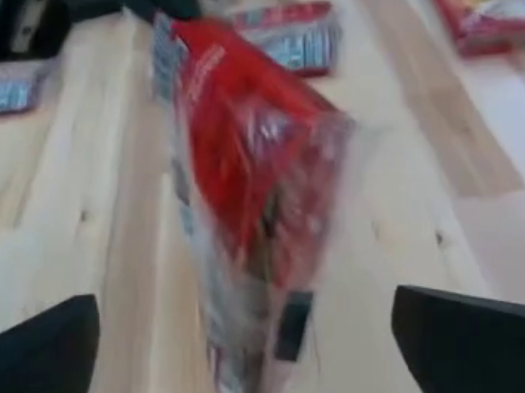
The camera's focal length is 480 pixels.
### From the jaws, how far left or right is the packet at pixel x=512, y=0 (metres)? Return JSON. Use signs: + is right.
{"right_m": 0.23}

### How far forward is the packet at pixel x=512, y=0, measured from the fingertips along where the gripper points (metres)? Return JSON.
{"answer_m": 0.30}

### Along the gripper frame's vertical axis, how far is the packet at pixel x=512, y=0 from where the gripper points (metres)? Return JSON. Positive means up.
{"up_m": 0.10}

